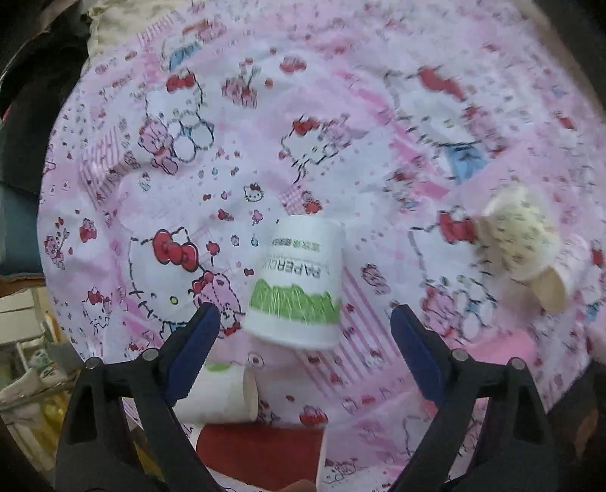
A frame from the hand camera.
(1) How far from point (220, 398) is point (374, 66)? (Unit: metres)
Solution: about 0.343 m
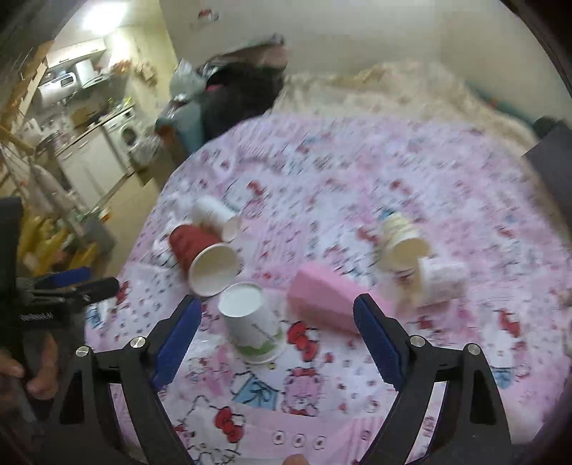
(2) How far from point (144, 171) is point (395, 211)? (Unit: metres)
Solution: about 1.131 m
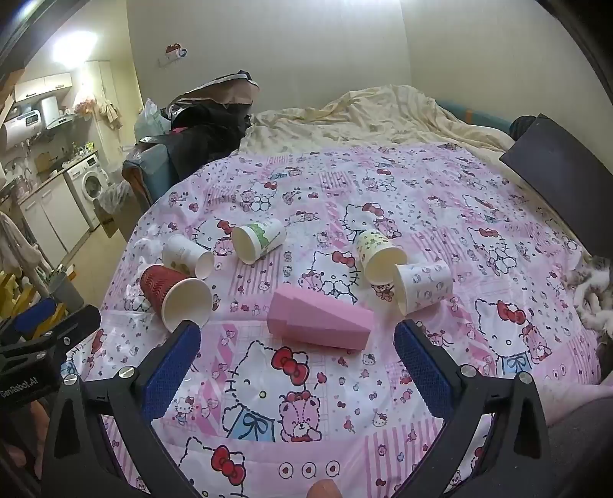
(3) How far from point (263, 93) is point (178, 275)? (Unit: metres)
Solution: about 1.560 m
